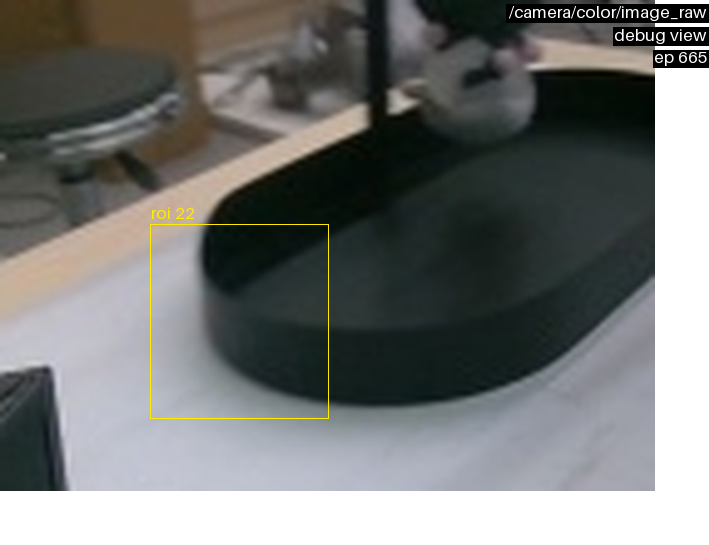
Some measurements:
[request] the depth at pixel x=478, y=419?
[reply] Around 34.2 cm
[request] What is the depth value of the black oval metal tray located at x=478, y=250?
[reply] Around 45.4 cm
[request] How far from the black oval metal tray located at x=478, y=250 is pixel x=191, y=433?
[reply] Around 15.9 cm
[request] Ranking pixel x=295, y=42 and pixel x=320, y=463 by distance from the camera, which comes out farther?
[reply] Pixel x=295, y=42
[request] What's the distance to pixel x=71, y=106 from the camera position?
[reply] Around 133.4 cm
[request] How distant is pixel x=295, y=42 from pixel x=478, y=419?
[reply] Around 248.0 cm
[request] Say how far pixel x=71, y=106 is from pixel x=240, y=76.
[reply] Around 164.0 cm
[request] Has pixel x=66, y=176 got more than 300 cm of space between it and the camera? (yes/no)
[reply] No
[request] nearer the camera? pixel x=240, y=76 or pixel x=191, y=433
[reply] Pixel x=191, y=433
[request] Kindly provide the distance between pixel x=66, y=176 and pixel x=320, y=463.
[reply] Around 118.0 cm
